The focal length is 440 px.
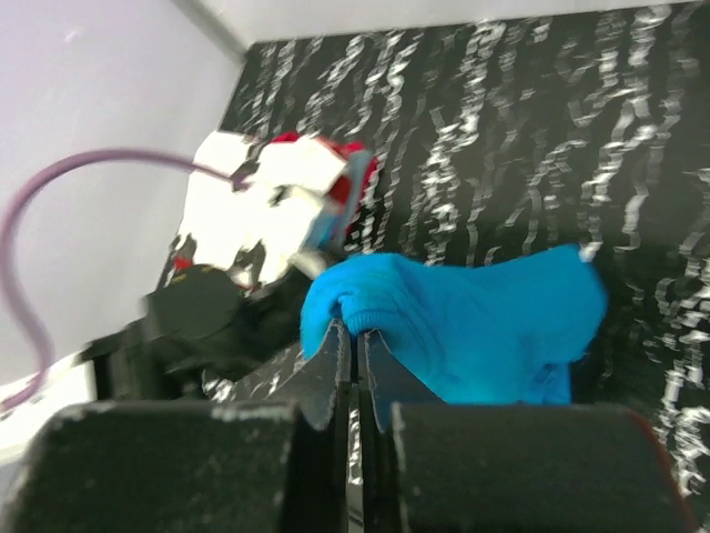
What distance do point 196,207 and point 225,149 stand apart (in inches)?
4.00

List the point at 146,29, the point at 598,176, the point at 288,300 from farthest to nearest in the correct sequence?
the point at 146,29 → the point at 598,176 → the point at 288,300

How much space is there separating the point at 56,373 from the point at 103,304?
0.549m

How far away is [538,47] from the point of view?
2.018 feet

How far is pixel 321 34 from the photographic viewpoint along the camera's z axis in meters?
0.827

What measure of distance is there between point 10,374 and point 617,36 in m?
1.047

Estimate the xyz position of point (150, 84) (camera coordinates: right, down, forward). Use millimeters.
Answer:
(-391, -348, 804)

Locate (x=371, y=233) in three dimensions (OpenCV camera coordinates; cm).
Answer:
(1.8, -5.6, 65.6)

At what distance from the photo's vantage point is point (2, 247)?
2.172ft

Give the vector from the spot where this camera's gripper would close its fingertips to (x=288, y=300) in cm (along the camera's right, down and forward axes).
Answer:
(-5.6, 0.5, 20.9)

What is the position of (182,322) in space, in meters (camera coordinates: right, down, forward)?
(-0.117, 0.034, 0.286)

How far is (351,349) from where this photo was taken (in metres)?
0.116

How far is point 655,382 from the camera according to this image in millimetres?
448

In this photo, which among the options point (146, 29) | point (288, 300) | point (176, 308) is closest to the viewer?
point (176, 308)

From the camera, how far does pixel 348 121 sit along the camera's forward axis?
2.420ft

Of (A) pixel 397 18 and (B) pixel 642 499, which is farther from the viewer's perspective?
(A) pixel 397 18

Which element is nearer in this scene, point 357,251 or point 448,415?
point 448,415

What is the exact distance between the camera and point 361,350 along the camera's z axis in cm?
11.2

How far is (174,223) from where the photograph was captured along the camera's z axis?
0.910m

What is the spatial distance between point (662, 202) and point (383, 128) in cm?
40.2

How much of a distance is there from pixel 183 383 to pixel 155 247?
2.066ft

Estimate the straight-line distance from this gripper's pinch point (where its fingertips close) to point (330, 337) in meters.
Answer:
0.029

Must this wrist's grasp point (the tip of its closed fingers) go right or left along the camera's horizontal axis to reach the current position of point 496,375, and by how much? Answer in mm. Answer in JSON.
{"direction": "right", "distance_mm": 53}

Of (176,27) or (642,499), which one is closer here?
(642,499)

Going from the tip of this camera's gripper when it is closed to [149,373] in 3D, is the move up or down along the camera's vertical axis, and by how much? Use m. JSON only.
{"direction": "down", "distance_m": 0.058}

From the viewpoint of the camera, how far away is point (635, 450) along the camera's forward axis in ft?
0.104

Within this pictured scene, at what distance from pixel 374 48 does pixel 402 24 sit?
59mm
